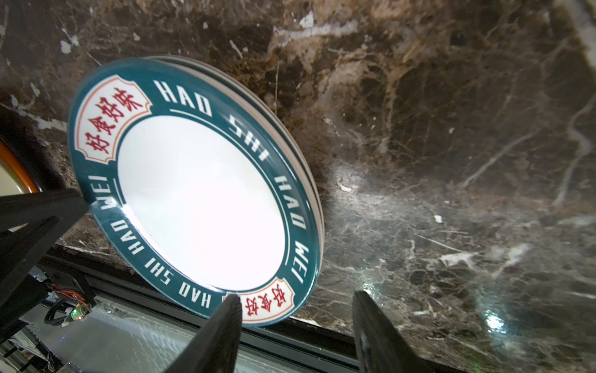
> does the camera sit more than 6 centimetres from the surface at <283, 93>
Yes.
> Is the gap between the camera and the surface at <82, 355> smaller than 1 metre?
Yes.
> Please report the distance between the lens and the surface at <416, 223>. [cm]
Roughly 13.0 centimetres from the viewpoint.
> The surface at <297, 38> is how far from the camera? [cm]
10.6 centimetres.
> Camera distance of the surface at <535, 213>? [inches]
Close to 4.3 inches.
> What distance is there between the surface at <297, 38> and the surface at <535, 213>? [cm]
The distance is about 15.0 centimetres.
